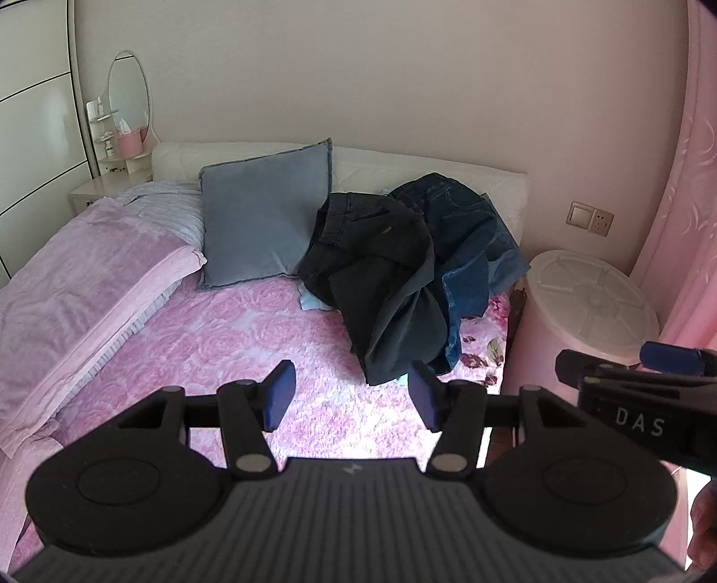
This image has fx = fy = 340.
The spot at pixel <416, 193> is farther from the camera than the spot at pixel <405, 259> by 0.13 meters.
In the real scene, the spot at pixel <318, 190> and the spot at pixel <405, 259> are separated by 0.40 meters, point to point.
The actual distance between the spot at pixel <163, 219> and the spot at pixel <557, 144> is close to 1.34 meters.
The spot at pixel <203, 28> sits 1.02 meters from the camera.
